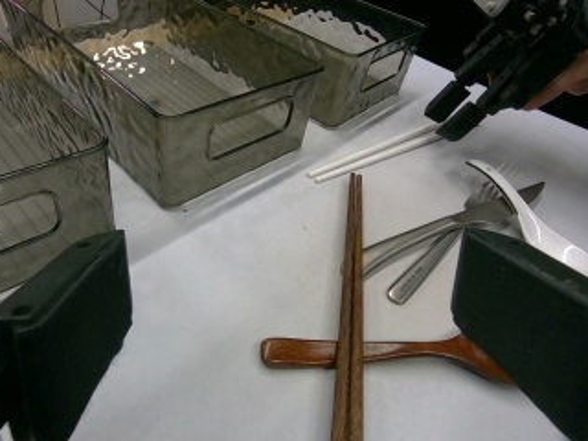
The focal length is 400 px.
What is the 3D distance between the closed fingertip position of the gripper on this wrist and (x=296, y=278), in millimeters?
152

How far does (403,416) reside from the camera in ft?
0.697

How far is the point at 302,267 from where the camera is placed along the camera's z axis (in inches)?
10.59

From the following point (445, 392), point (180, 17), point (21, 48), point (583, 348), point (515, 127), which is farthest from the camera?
point (515, 127)

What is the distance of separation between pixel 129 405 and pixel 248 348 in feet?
0.219

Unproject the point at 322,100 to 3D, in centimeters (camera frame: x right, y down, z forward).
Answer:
(2.7, -11.6, 38.8)

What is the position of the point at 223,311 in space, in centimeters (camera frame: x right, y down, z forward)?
(-4.2, 5.4, 23.2)

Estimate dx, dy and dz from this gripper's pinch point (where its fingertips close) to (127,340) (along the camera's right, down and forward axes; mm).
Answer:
(-90, 58, 94)

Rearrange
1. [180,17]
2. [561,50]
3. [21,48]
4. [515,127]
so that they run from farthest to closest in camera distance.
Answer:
[515,127] → [180,17] → [21,48] → [561,50]

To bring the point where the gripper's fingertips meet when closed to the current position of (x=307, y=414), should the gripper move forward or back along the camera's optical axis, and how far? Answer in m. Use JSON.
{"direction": "forward", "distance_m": 0.088}

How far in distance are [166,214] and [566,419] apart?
0.250 metres

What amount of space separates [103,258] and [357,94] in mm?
359

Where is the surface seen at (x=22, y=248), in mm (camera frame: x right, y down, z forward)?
(-143, 15, 197)

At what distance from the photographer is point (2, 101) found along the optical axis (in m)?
0.323

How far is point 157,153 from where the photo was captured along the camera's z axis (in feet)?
0.812

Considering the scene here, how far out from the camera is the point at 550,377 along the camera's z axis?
7.5cm

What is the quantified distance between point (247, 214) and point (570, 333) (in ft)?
0.785

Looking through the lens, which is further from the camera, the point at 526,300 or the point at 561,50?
the point at 561,50

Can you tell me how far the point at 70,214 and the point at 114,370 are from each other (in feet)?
0.285

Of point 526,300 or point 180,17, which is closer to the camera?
point 526,300

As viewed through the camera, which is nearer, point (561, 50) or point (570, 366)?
point (570, 366)

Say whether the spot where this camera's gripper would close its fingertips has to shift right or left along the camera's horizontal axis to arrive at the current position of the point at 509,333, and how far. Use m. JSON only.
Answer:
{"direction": "right", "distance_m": 0.042}

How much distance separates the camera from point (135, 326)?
21.3cm

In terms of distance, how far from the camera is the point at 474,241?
3.56 inches

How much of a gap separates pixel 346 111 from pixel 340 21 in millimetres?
172

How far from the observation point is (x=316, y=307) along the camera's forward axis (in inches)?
9.79

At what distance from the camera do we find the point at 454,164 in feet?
1.316
